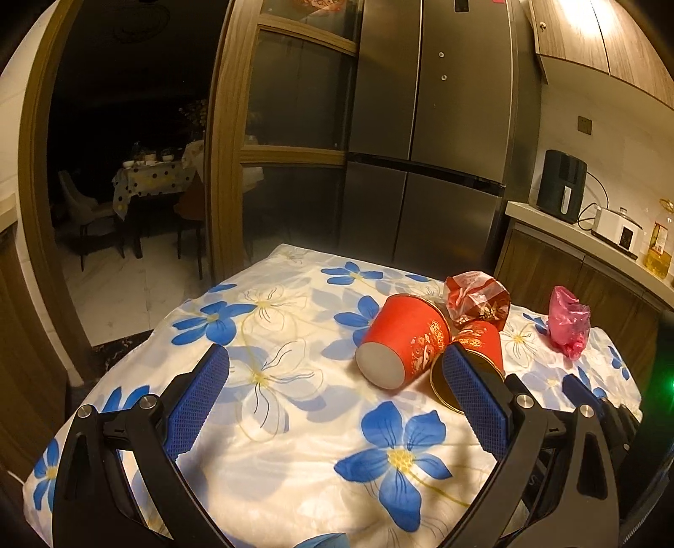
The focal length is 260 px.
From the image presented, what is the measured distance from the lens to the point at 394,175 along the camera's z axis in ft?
3.099

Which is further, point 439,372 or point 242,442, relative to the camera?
point 439,372

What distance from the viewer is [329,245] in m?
1.371

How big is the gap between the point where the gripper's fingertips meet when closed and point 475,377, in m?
0.072

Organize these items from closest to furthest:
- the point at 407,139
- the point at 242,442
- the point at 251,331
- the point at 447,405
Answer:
the point at 242,442 < the point at 447,405 < the point at 251,331 < the point at 407,139

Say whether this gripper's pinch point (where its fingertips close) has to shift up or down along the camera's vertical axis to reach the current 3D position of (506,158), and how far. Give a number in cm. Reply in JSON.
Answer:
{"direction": "up", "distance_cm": 39.7}

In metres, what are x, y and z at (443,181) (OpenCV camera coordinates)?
(0.370, -0.320, 0.795)

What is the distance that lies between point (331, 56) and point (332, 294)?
120.3 cm

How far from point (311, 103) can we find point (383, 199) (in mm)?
575

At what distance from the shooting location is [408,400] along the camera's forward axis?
8.16 inches

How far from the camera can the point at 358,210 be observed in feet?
3.730

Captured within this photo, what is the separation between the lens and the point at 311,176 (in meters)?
1.182

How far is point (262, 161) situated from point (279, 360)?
90.9cm

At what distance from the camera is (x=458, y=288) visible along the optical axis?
31.0 centimetres

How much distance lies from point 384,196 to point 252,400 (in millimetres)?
962

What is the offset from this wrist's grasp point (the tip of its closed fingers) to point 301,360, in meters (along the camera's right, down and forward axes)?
(-0.031, 0.046, 0.106)

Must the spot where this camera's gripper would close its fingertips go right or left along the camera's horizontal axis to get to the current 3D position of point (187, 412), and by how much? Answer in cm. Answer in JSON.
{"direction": "left", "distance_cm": 4.8}

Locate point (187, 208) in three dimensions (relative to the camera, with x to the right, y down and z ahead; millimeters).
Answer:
(-917, -420, 1393)

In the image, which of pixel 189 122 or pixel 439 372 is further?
pixel 189 122

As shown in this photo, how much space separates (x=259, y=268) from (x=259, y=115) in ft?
2.617

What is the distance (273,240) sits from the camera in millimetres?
1216

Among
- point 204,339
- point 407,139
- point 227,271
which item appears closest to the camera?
point 204,339

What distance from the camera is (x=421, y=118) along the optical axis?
78.0cm

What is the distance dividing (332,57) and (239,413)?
4.496 feet

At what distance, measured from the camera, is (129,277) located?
142.7 cm

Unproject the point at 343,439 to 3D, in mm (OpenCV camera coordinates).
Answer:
(6, 121, 166)

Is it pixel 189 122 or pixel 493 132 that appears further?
pixel 189 122
